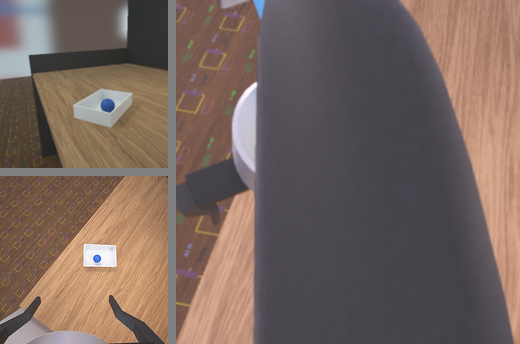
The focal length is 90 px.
How far back from the lens is the tray located at (102, 251)? A rough figure will do. Reply in plain English. -> I'd say 50 cm.
Can you tell how far pixel (73, 244) is from the camera? A rough figure will do. Reply in plain English. -> About 49 cm from the camera.
How far away does the ball located at (97, 258) sit from the point where this was shot? A rough figure will do. Reply in plain English. -> 44 cm or so.
What's the z-distance of pixel (142, 304) from the camera? A rough figure will do. Reply in plain English. -> Depth: 48 cm.
does pixel (76, 231) exceed 300 cm in distance from the camera
Return a boolean. -> false
I'd like to know which is nearer the camera: pixel (33, 289) or pixel (0, 186). Reply in plain English. -> Pretty sure it's pixel (33, 289).
how far is the ball located at (97, 258) from the tray located at (102, 251) in real life
A rough figure will do. Reply in plain English. -> Roughly 8 cm in a straight line.
How far apart, point to point, are pixel (0, 186) and pixel (142, 304)? A rough figure will do. Reply in plain English. -> My estimate is 212 cm.
